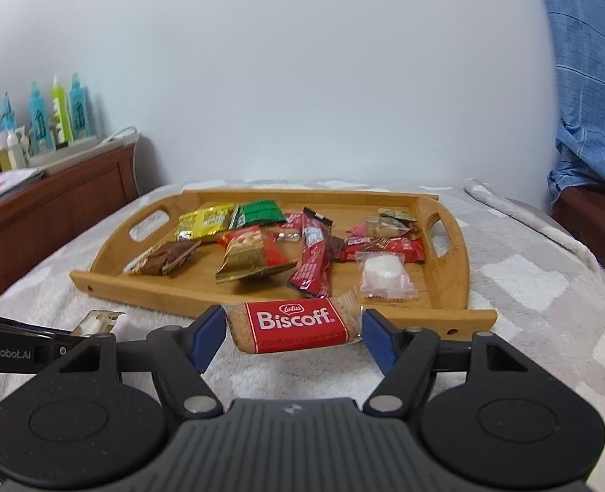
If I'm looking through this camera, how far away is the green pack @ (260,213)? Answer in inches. roughly 14.3 inches
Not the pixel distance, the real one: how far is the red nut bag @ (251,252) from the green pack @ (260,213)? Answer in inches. roughly 4.6 inches
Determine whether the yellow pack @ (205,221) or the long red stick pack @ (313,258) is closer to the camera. the long red stick pack
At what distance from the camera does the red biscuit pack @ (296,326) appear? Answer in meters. roughly 0.139 meters
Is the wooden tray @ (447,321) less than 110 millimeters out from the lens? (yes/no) no
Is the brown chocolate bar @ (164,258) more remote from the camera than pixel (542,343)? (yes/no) yes
